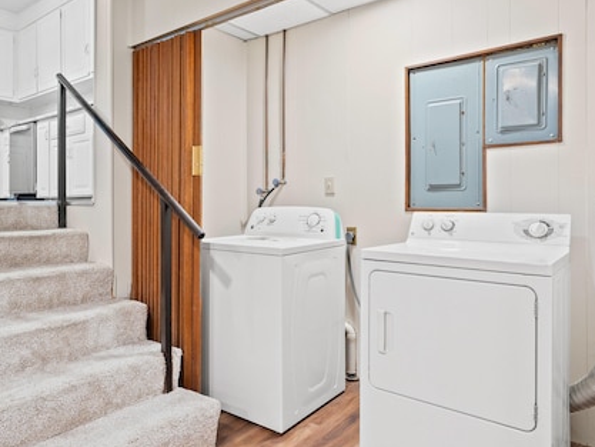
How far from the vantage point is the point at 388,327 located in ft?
6.08

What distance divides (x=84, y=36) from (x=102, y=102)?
1725 millimetres

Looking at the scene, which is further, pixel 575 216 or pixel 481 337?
pixel 575 216

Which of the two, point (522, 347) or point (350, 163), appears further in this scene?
point (350, 163)

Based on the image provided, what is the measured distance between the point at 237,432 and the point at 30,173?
374 centimetres

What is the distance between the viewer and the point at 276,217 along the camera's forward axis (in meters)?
2.80

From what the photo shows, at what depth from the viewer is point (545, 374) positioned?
1569 millimetres

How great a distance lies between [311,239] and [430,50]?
119 cm

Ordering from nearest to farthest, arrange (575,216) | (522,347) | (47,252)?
(522,347) → (575,216) → (47,252)

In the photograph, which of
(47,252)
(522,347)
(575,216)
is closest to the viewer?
(522,347)

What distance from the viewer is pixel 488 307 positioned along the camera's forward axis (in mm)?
1644

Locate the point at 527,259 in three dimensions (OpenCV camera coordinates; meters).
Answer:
(0.78, 0.12, 1.65)

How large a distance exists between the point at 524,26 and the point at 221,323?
2.05m

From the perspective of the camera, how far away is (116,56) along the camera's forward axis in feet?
8.64

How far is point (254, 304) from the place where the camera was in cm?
223

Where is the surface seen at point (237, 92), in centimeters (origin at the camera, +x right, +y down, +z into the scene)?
(-41, -88, 297)

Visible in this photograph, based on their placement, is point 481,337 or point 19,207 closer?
point 481,337

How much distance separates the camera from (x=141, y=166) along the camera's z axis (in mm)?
2288

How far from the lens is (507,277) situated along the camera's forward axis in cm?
161

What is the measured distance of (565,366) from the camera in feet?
6.10

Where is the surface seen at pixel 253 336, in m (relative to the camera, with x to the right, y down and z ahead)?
(-0.23, 0.55, 2.24)

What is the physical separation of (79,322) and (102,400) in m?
0.41

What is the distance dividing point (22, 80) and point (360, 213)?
167 inches
